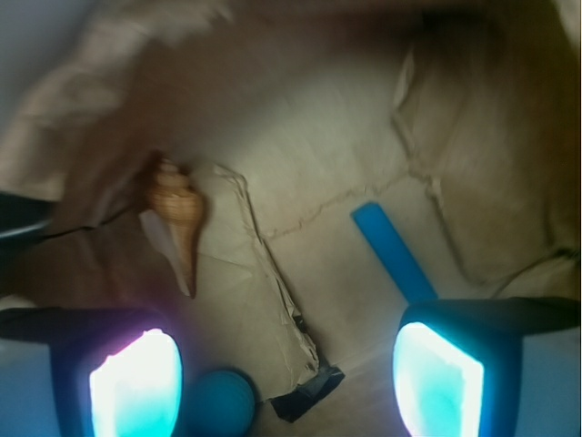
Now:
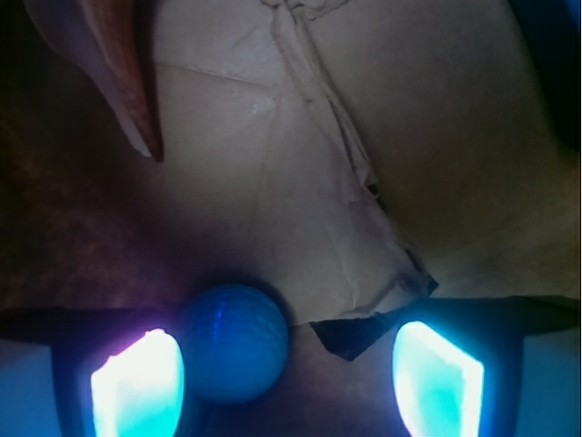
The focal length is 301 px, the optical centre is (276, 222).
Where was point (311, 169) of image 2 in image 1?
[269, 306]
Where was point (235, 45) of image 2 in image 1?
[235, 249]
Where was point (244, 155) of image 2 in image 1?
[236, 297]
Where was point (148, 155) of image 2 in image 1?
[188, 295]
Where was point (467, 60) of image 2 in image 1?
[339, 258]
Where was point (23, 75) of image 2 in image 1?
[129, 249]
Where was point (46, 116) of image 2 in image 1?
[137, 270]
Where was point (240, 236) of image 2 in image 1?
[231, 341]
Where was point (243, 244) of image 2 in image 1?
[232, 346]
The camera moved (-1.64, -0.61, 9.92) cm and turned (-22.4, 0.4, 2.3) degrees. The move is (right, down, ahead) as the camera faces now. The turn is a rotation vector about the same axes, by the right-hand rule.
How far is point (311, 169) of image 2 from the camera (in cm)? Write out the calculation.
Match in image 1: (269, 306)
Lens distortion: small
Without the rotation = (269, 306) rotated by (22.4, -0.4, -2.3) degrees = (268, 186)
Disparity in x = 268 - 311 = -43 px
Pixels from centre = 268 - 276 = -8 px
Depth = (focal length * move right - pixels from centre * move ahead) / disparity = (301 * (-1.64) - (-8) * 9.92) / (-43) = (-493.64 - (-79.36)) / (-43) = -414.28 / (-43) = 9.6 cm
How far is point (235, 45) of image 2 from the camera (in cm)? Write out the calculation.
Match in image 1: (235, 249)
Lens distortion: too large to triangulate
Estimated depth ~ 8.1 cm
